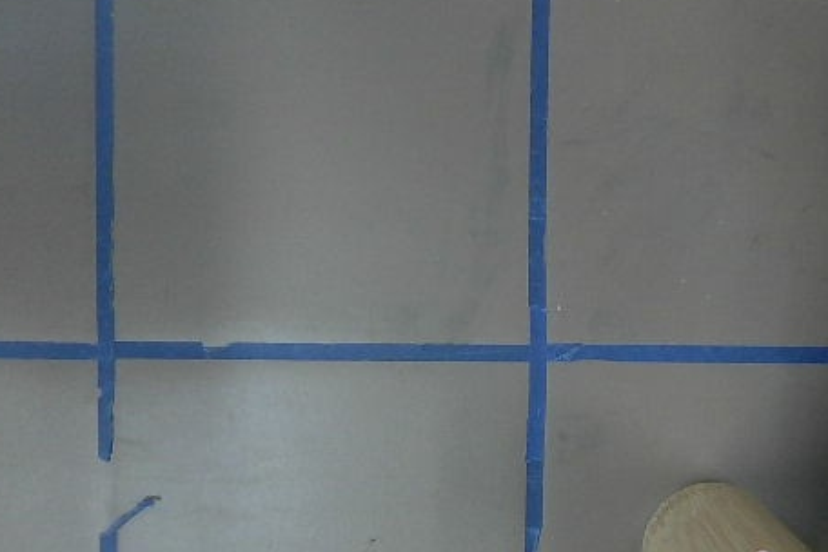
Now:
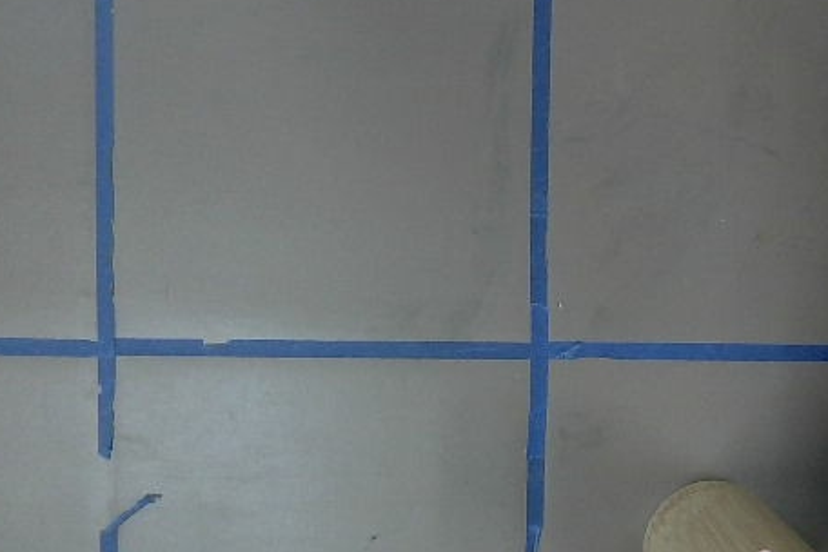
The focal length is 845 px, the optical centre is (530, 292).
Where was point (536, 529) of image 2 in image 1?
[535, 531]
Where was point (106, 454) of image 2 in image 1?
[105, 457]
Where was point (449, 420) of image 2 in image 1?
[448, 422]
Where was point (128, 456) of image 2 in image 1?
[127, 459]
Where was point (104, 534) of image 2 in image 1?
[103, 537]
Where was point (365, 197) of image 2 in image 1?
[364, 200]
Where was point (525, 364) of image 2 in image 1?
[524, 366]
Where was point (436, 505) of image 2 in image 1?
[435, 507]
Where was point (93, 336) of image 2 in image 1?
[93, 339]
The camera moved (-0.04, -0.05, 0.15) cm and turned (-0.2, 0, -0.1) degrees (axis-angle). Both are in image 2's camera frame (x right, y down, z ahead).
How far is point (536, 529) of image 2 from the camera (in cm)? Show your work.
Same point in image 1: (535, 531)
Lens distortion: small
Corrected for the turn = (535, 531) rotated by (0.2, 0, 0.1) degrees = (535, 528)
Disparity in x = 535 - 536 = -1 px, too small to triangulate
Estimated depth: about 49.1 cm
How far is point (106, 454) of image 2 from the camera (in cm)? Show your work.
Same point in image 1: (105, 457)
Lens distortion: small
Corrected for the turn = (105, 457) rotated by (0.2, 0, 0.1) degrees = (105, 453)
Disparity in x = 105 - 106 = -1 px, too small to triangulate
Estimated depth: about 48.5 cm
